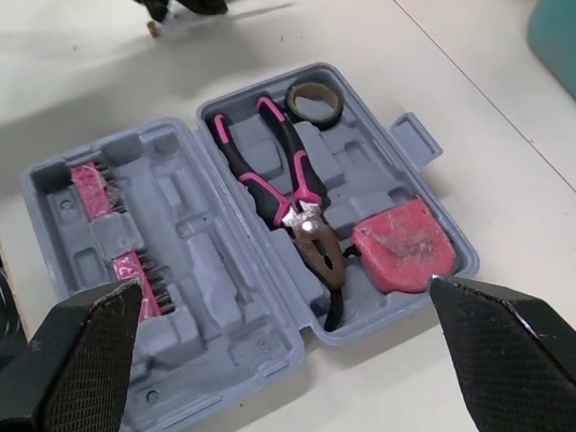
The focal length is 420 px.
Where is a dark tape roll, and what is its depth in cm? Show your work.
Location: (311, 89)
Opposite edges: (287, 92), (340, 114)
Apparent size = √((340 - 287)² + (114 - 92)²) = 57 px
True size ≈ 4.5 cm
Distance = focal length · true size / apparent size = 420 · 4.5 / 57 = 33.2 cm
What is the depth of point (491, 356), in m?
0.08
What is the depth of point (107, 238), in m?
0.27
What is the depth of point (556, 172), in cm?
32.3
